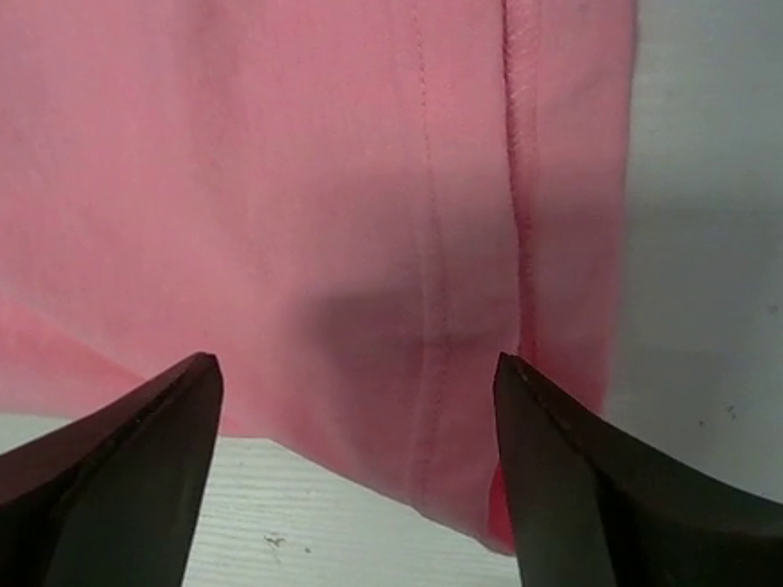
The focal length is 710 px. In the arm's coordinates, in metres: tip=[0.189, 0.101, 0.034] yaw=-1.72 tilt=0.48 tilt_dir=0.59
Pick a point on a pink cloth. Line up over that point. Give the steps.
Pink cloth: at (281, 110)
Spot straight below the gripper: (394, 310)
Gap right in the picture ≈ -0.026 m
Gap up in the picture ≈ 0.046 m
Picture right, in the arm's axes = (cos(yaw), sin(yaw)) = (cos(-1.72), sin(-1.72)) = (-0.149, -0.989)
Picture up, in the arm's axes = (-sin(yaw), cos(yaw)) = (0.989, -0.149)
Move = gap right · picture right + gap up · picture up = -0.026 · (-0.149, -0.989) + 0.046 · (0.989, -0.149) = (0.049, 0.019) m
New position = tip + move = (0.189, 0.101) + (0.049, 0.019) = (0.238, 0.120) m
Distance to move = √(0.049² + 0.019²) = 0.053 m
Lined up before moving (within 0.02 m)? 0.053 ≥ 0.02, so no
